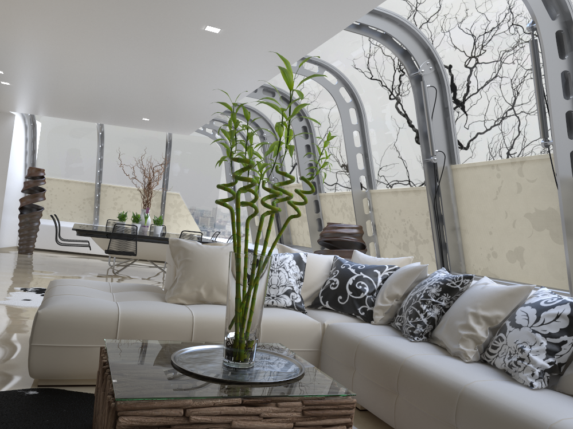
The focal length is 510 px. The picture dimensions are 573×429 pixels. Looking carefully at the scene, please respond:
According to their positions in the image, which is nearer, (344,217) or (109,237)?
(344,217)

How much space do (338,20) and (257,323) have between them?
2983 millimetres

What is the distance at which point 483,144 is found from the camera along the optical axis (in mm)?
4795

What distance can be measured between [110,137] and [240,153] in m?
10.1

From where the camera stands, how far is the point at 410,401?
102 inches

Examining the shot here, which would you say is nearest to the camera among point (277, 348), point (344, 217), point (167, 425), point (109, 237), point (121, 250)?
point (167, 425)

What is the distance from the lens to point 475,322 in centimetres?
277

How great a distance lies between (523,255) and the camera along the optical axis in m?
4.49

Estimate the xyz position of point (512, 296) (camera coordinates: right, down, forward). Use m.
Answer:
(1.22, 0.44, 2.74)

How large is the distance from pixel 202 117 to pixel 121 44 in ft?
11.0

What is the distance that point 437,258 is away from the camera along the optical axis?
523 centimetres

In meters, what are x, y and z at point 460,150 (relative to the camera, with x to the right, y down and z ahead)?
(1.74, -0.64, 5.09)

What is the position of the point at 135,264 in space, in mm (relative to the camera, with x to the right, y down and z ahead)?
(-3302, 1088, 11093)

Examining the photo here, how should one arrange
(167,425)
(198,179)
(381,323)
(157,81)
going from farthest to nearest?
(198,179) > (157,81) > (381,323) > (167,425)

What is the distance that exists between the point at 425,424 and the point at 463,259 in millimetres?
3063

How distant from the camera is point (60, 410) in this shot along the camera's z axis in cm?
264

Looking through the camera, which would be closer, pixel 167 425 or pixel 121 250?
pixel 167 425

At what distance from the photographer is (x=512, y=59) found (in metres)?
4.31

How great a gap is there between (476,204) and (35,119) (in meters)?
10.3

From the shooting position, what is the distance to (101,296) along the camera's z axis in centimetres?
353

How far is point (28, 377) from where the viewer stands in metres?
3.11

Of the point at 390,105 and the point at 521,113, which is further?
the point at 390,105

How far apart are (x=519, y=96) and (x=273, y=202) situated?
2903 mm
